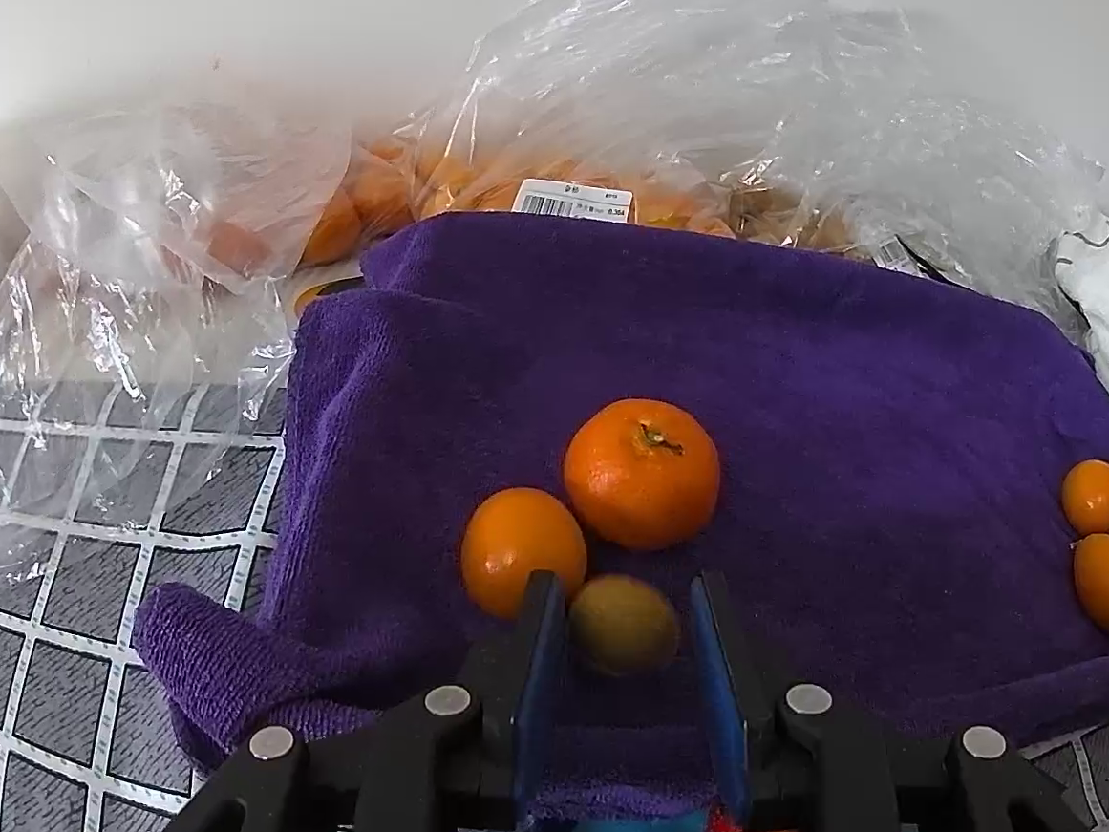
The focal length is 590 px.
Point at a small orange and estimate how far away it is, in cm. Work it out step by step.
Location: (521, 533)
Endpoints: (462, 572), (577, 525)
Apparent span = sqrt((577 - 462)**2 + (572 - 525)**2) = 124 px
Physical span ~ 3.0 cm
Depth = focal length * physical span / apparent span = 590 * 3.0 / 124 = 14.3 cm
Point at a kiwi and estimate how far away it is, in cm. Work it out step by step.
Location: (622, 619)
Endpoints: (616, 575), (631, 674)
Apparent span = sqrt((631 - 616)**2 + (674 - 575)**2) = 100 px
Physical span ~ 2.3 cm
Depth = focal length * physical span / apparent span = 590 * 2.3 / 100 = 13.6 cm
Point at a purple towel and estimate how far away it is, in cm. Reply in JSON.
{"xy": [898, 429], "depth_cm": 22.6}
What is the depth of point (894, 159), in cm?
30.5
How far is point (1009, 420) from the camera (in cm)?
24.7
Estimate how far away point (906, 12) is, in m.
0.288
